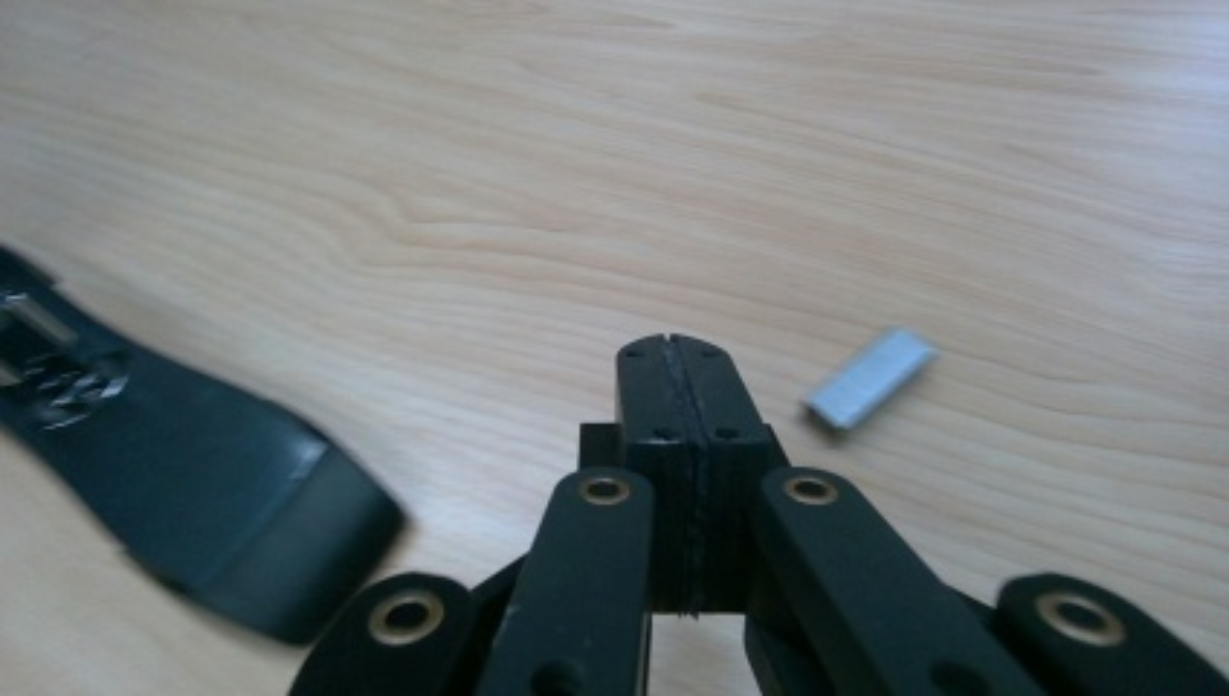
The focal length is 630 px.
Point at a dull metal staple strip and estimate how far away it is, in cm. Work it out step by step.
Pixel: (871, 378)
Opposite edges: (852, 360), (886, 400)
Size in pixels = √((886 - 852)² + (400 - 360)²) = 52 px
True size ≈ 1.3 cm
Depth = focal length × true size / size in pixels = 630 × 1.3 / 52 = 15.8 cm
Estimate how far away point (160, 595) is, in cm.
15.8
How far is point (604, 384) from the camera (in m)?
0.18
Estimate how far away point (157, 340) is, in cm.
21.4
